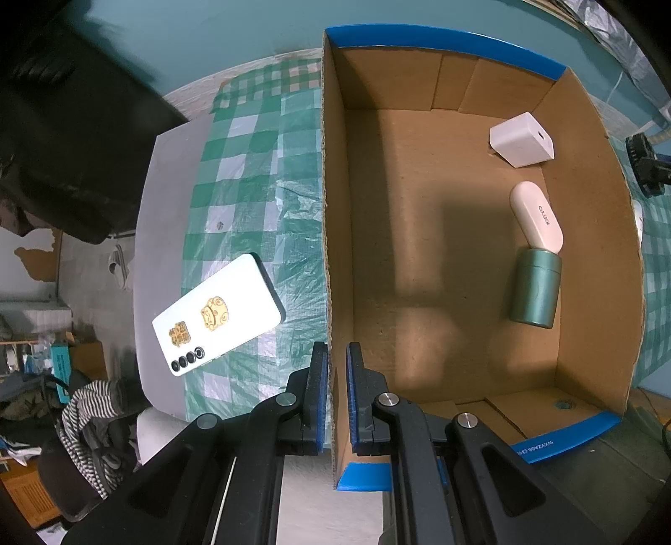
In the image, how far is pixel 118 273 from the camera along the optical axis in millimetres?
1103

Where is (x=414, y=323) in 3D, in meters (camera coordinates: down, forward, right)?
(0.035, 0.208, 0.068)

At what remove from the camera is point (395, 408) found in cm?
7.4

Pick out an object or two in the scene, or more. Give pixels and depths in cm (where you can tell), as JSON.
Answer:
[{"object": "open cardboard box", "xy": [331, 235]}, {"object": "white charger cube", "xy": [521, 139], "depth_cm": 15.2}, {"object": "pale pink case", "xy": [537, 217], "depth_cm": 16.8}, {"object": "green cylinder", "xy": [536, 287], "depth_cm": 16.0}, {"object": "white phone", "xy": [216, 315], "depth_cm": 23.3}]

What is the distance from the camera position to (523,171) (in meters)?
0.20

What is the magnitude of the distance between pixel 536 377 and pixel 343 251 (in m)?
0.23

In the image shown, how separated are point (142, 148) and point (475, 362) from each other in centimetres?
105.3

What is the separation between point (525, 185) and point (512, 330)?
13.3 cm

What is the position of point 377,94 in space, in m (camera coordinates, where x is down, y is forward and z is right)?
(-0.181, 0.198, 0.042)

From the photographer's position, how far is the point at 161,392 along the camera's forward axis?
0.806 ft

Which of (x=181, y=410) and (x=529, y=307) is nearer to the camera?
(x=529, y=307)

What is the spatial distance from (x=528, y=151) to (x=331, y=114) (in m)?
0.18

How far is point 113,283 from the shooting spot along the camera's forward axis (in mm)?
1112

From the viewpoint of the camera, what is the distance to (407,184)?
0.21 metres

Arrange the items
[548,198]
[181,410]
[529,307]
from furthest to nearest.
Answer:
[181,410]
[548,198]
[529,307]

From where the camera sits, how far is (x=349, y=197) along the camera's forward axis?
216mm

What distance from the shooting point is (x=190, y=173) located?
0.25m

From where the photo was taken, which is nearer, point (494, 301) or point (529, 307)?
point (529, 307)
